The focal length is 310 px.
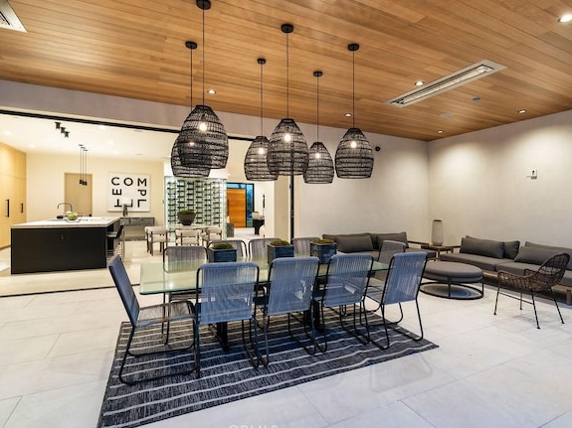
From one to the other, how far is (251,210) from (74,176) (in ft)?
26.1

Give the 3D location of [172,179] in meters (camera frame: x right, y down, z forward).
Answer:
(-3.88, -1.21, 10.70)

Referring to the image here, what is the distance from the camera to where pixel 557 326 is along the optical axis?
350 cm

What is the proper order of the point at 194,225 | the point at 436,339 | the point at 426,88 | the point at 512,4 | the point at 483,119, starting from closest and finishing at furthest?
the point at 512,4, the point at 436,339, the point at 426,88, the point at 483,119, the point at 194,225

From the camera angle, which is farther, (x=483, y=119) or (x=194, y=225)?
(x=194, y=225)

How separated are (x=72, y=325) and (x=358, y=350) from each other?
10.2 ft

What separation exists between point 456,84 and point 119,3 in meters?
3.68

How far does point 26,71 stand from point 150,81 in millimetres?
1384

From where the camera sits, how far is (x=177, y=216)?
31.5 feet

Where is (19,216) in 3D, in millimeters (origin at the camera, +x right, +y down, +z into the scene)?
(-7741, 75, 9177)

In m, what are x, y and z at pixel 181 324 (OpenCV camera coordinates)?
(-1.19, 1.25, 3.59)

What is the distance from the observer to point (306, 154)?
3263 millimetres

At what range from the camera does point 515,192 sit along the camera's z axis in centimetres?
563

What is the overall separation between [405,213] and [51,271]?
7.35m

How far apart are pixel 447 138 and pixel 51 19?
279 inches

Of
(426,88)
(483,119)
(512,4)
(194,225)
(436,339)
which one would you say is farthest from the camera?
(194,225)

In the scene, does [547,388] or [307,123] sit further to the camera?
[307,123]

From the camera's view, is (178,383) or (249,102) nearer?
(178,383)

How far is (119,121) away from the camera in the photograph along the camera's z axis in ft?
15.0

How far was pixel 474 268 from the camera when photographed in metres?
4.66

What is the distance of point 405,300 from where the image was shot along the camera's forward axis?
3.09 metres

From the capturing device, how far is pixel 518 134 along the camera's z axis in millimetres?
5565

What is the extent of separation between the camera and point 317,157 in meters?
3.74
